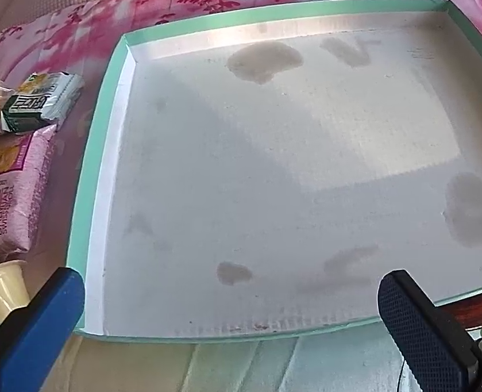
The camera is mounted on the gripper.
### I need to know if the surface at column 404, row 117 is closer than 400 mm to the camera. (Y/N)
Y

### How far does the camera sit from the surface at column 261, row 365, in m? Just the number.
0.157

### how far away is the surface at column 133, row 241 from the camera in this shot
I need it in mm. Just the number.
199

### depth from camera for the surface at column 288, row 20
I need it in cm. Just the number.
25.8

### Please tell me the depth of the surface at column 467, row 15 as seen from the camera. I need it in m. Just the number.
0.263

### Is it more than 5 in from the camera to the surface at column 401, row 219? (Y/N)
Y

